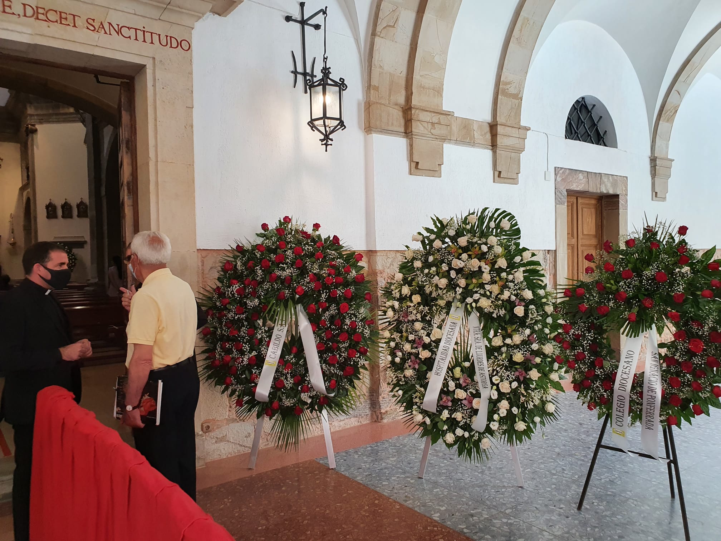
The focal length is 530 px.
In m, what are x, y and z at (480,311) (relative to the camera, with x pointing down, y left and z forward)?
(0.26, -0.77, 3.39)

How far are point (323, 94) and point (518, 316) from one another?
8.95 ft

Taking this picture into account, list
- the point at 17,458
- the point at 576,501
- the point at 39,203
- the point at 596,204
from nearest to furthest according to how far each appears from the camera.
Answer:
the point at 17,458 → the point at 576,501 → the point at 596,204 → the point at 39,203

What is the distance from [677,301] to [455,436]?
1.57 m

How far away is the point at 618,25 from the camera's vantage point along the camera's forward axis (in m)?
7.80

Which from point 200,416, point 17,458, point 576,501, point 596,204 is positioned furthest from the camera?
point 596,204

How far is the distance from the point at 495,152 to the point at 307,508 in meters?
4.76

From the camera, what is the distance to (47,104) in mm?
12805

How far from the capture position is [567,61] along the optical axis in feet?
24.7

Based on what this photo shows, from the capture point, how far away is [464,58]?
20.5 feet

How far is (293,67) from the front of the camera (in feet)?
16.1

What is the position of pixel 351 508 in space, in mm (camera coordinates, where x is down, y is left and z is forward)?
(1514, 58, 3354)

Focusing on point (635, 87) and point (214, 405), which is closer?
point (214, 405)

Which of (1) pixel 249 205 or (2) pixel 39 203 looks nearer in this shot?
(1) pixel 249 205

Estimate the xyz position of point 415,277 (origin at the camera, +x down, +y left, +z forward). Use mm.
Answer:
(51, -380, 3674)

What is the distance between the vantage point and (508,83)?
6.56 metres

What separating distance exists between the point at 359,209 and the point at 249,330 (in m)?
2.03

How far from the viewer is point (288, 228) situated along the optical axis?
14.2 feet

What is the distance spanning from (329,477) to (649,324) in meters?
2.39

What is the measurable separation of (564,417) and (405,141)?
3.30 meters

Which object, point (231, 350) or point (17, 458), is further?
point (231, 350)

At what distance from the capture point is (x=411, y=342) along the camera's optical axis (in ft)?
11.8

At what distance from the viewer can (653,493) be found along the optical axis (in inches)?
139
